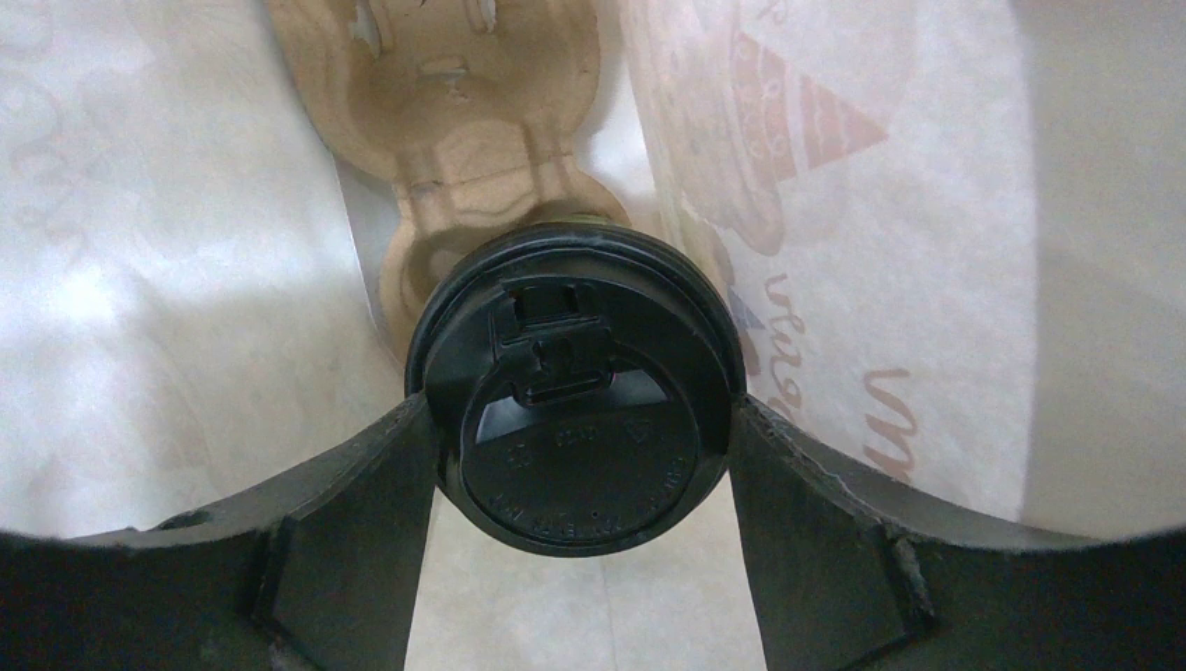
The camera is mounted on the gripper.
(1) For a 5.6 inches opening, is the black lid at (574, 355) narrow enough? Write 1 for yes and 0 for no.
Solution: 1
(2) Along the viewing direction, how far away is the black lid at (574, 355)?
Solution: Maybe 13.7 centimetres.
